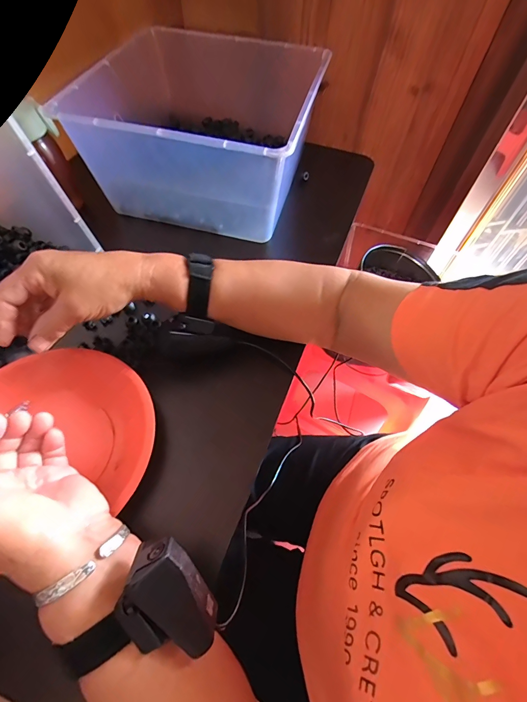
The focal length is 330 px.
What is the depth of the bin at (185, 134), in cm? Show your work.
Opposite edges: (44, 105), (300, 159)
True size ~ 38.5 cm
Apparent size = sqrt((300 - 44)**2 + (159 - 105)**2) = 262 px
Depth = focal length * true size / apparent size = 330 * 38.5 / 262 = 48.5 cm
